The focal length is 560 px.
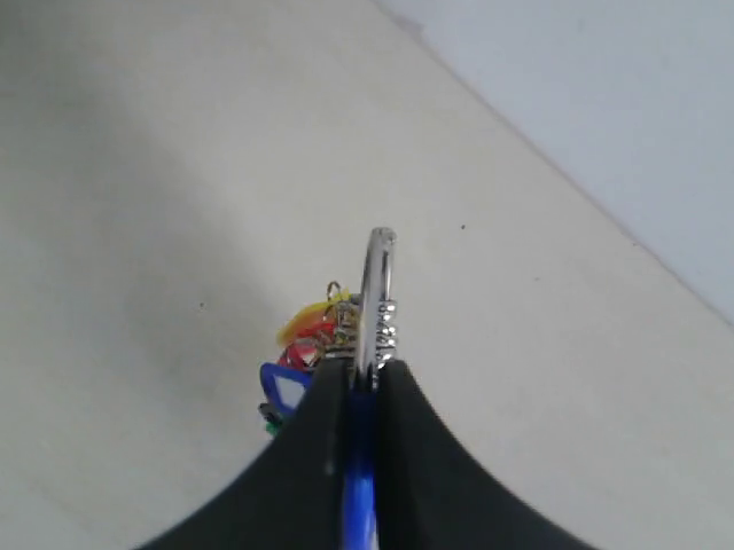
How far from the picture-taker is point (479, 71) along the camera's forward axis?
1.236ft

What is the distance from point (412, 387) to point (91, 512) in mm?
222

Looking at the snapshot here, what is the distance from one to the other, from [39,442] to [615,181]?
35.6 cm

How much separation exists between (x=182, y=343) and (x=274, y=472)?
0.750ft

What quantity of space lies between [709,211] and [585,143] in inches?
3.25

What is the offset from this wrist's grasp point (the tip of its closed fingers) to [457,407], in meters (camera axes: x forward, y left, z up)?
(0.201, -0.052, -0.056)

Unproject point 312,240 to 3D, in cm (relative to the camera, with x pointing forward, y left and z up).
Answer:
(32.6, 3.1, 0.7)

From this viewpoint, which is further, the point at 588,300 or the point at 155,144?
the point at 588,300

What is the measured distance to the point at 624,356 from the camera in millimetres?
364

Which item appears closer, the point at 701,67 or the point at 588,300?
the point at 701,67

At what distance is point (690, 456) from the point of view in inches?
13.98

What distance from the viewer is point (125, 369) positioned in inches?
10.90

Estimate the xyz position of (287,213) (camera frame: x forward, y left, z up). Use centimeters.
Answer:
(32.6, 4.5, 2.2)

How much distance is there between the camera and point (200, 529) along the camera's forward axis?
2.40 inches

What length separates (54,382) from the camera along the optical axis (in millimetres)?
267

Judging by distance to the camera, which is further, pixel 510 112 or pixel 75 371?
pixel 510 112

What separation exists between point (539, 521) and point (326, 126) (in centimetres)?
30.9

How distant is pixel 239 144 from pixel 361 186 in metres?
0.076

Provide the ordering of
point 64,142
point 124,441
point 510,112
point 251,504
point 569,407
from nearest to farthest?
point 251,504 < point 124,441 < point 64,142 < point 569,407 < point 510,112

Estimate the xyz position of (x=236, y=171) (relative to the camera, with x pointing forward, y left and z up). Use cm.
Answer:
(32.5, 7.4, 4.6)

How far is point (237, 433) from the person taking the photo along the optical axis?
28.3cm

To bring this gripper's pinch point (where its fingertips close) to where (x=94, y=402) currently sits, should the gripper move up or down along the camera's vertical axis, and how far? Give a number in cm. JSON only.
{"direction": "down", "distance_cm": 4.0}

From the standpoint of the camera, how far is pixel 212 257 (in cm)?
30.6

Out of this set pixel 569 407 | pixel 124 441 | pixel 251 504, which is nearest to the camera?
pixel 251 504

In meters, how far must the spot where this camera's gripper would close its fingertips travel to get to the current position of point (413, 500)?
0.048

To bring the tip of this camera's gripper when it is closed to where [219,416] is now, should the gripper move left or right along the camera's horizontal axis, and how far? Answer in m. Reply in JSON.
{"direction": "left", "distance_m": 0.072}

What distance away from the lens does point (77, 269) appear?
284 mm
